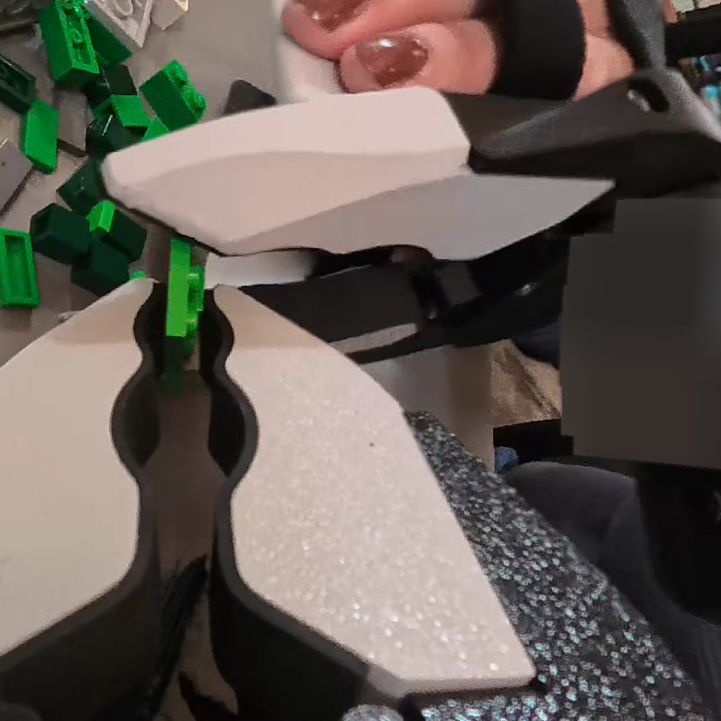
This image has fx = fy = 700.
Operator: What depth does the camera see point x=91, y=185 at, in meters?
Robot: Approximately 0.144 m
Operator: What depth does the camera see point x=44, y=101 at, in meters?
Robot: Approximately 0.144 m
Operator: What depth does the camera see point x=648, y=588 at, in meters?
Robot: Approximately 0.357 m
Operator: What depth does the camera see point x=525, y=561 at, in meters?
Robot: Approximately 0.082 m
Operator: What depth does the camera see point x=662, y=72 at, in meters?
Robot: Approximately 0.139 m
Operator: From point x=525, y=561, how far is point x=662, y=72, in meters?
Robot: Approximately 0.098 m
